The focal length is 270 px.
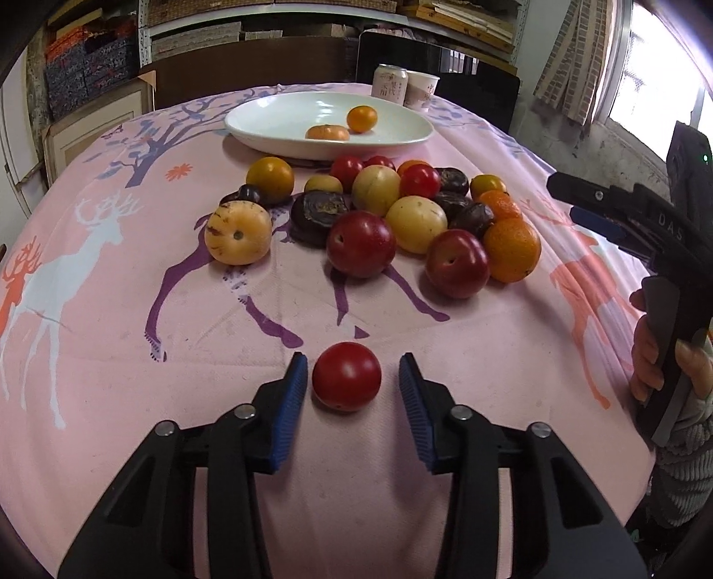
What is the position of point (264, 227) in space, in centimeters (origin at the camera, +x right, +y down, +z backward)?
(-5.1, -3.8, -15.0)

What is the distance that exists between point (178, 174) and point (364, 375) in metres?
0.271

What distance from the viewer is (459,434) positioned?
2.62 inches

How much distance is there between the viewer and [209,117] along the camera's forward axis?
33.7 centimetres

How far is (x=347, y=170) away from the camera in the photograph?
0.674ft

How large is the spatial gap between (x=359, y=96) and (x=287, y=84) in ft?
2.733

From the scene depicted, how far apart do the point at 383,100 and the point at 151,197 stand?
13.91 inches

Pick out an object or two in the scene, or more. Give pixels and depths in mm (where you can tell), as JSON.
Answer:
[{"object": "flat persimmon-like fruit", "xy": [328, 132], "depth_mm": 220}, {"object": "pink deer-print tablecloth", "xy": [134, 379], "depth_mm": 106}, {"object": "white oval plate", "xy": [268, 129]}]

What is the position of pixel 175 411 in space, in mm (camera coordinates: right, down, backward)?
(-84, 57, -102)

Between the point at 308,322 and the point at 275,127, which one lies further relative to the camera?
the point at 275,127

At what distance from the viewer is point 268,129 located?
29.3cm

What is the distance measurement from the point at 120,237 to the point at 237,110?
224 mm

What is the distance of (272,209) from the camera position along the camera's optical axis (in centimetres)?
19.8

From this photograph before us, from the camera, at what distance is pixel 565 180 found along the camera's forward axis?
0.122 metres

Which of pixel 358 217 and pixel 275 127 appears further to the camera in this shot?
pixel 275 127

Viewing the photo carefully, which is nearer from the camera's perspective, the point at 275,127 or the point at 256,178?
the point at 256,178

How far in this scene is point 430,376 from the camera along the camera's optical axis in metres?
0.132

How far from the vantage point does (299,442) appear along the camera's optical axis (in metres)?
0.105
